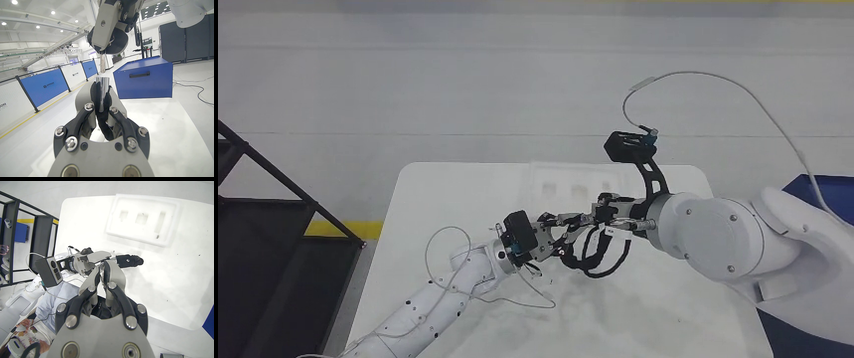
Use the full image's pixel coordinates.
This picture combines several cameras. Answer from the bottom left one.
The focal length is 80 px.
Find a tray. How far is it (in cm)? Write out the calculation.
Position in the image: (133, 235)
Endpoints: (110, 209), (175, 224)
Size in pixels = √((175 − 110)² + (224 − 209)²) = 67 px
Actual size ≈ 32.0 cm
Depth = focal length × actual size ÷ size in pixels = 80 × 32.0 ÷ 67 = 38.2 cm
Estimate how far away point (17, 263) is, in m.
2.020
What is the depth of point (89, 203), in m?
0.502
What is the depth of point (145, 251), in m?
0.405
